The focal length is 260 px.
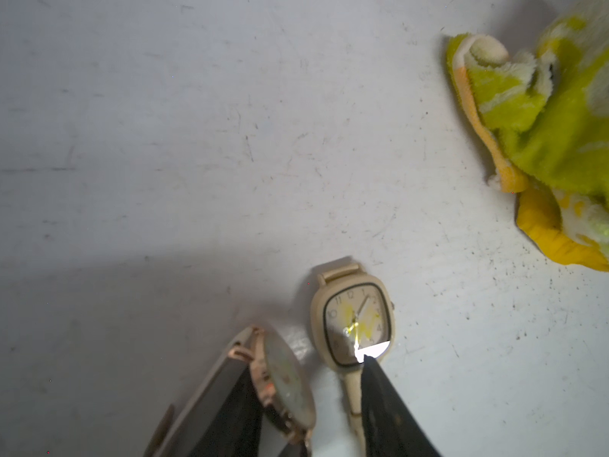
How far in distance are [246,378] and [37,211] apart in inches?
3.06

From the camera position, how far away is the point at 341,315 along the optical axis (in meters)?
0.10

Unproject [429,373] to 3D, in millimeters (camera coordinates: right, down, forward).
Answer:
(60, 66, 124)

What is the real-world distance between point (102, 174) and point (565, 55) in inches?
7.57

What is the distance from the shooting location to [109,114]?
0.08 meters

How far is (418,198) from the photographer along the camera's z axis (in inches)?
4.84

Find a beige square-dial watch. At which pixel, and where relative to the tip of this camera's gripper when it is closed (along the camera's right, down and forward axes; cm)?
[354,325], offset (1.7, -1.3, 0.5)

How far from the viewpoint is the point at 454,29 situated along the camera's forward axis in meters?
0.13

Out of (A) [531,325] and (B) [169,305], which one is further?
(A) [531,325]

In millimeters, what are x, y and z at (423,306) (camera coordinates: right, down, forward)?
(57, 35, 123)

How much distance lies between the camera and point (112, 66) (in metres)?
0.08

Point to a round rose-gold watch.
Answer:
[283,392]

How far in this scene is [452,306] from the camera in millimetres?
129

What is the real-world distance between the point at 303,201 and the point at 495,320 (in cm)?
12.4

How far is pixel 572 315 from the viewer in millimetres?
162

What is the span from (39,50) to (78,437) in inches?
4.32

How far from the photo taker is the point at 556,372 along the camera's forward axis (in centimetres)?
15.5

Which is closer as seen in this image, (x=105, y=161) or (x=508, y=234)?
(x=105, y=161)

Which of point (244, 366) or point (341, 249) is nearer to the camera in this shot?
point (244, 366)
